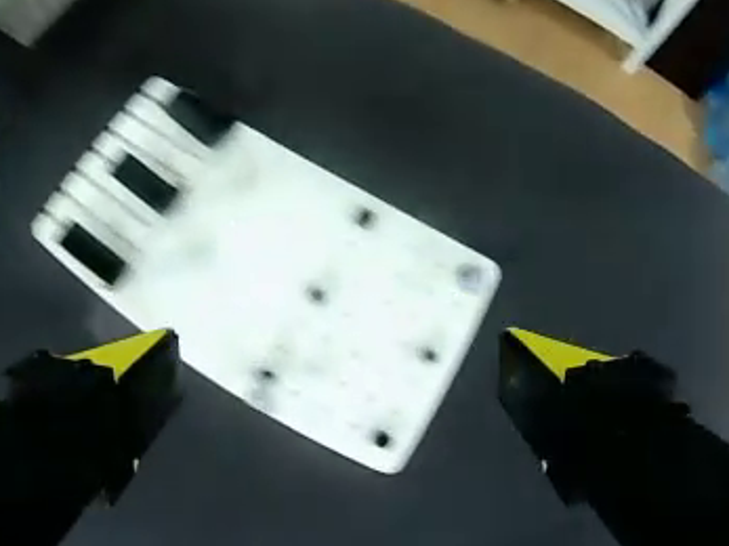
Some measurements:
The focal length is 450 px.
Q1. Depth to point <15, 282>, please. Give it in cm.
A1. 25.4

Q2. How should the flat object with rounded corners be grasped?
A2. Firmly, by its opposite edges

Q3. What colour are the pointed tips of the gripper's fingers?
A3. Yellow

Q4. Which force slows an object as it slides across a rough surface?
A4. Friction

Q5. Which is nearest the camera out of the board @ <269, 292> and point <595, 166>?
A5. board @ <269, 292>

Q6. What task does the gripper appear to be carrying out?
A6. Approaching a flat white board, perhaps to grasp it

